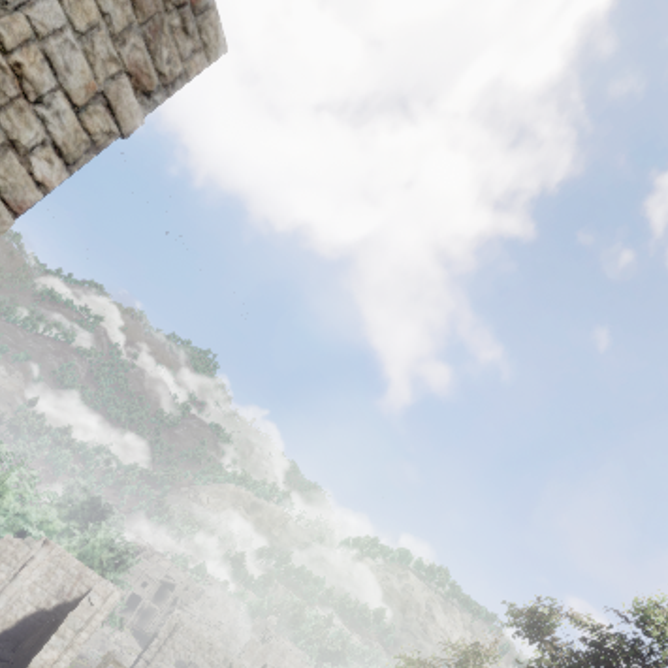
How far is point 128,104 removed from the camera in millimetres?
5971

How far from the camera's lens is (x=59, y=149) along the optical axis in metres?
5.58

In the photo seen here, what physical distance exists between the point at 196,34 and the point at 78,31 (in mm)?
1380

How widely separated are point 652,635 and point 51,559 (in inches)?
1340

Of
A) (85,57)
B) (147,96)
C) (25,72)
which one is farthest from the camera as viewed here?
(147,96)

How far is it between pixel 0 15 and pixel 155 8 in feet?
4.71

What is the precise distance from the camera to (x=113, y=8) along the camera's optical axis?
218 inches

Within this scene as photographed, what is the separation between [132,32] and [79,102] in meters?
0.84

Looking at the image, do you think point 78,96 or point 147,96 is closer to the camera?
point 78,96

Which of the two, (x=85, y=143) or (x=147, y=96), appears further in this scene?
(x=147, y=96)

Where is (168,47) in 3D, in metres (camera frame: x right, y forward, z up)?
(-1.62, 6.16, 2.81)

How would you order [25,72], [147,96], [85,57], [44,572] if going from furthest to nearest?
[44,572] → [147,96] → [85,57] → [25,72]

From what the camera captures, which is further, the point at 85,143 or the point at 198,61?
the point at 198,61

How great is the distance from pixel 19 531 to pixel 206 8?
165 feet

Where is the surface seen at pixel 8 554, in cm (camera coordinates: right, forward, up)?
(-1937, 3574, -1326)

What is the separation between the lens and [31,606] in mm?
35013

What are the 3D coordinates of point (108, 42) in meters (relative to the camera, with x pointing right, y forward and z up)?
(-2.02, 5.61, 2.60)

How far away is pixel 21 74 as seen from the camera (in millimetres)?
5086

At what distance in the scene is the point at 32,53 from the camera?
511cm

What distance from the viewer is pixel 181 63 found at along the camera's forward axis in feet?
20.9

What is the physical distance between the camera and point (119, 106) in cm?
590

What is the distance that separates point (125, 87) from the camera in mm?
5876

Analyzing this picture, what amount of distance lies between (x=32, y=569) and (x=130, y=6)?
37900mm
